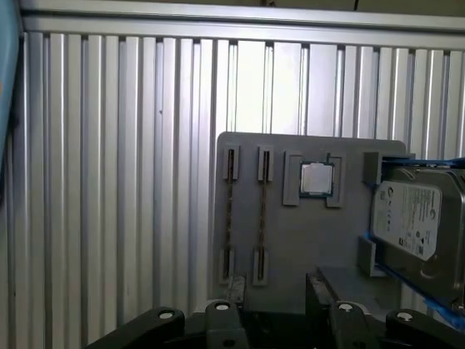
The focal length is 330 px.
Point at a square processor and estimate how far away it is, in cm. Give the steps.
Position in the image: (316, 174)
Endpoints: (316, 196), (317, 162)
Size in the image = sqrt((317 - 316)**2 + (196 - 162)**2) = 34 px
True size ~ 3.6 cm
Depth = focal length * true size / size in the image = 330 * 3.6 / 34 = 34.9 cm
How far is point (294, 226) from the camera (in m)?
0.361
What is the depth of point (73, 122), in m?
0.353
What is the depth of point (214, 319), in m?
0.102
